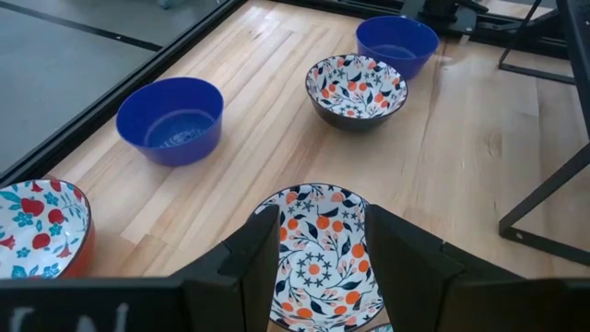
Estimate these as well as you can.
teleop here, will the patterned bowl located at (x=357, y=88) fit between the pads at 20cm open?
Yes
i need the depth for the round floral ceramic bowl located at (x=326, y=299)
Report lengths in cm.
24.5cm
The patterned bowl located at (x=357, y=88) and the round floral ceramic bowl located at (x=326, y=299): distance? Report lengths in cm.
26.9cm
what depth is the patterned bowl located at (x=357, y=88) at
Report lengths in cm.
39.8cm
